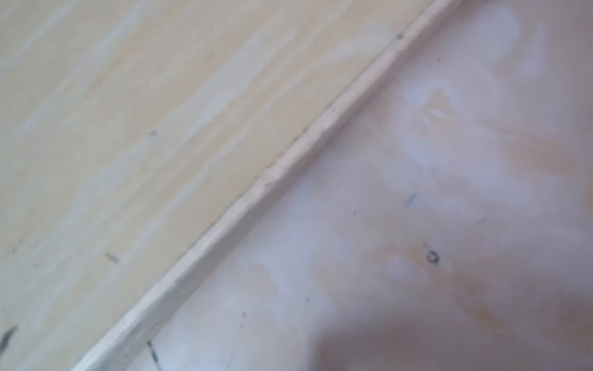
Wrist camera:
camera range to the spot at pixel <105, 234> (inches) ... 4.0
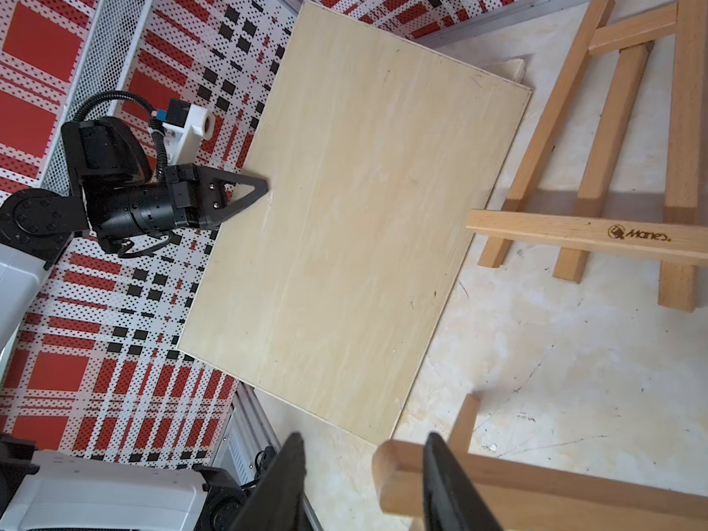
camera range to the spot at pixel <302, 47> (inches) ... 16.7
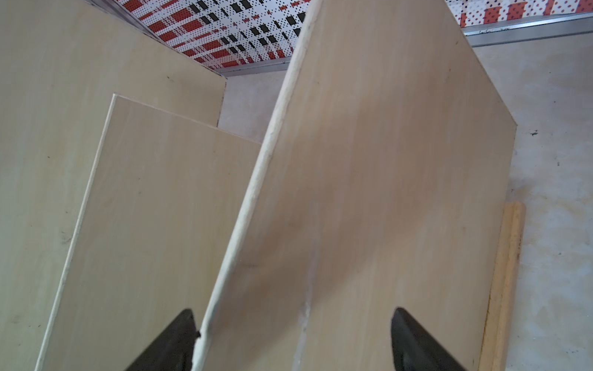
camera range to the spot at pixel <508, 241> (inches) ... 11.0
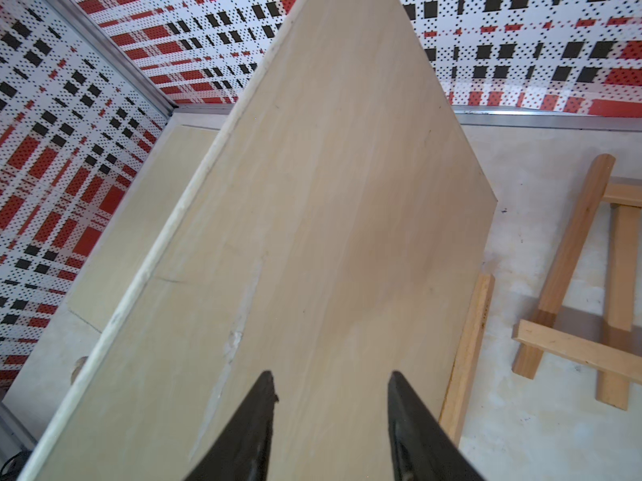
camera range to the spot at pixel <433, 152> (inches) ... 9.0
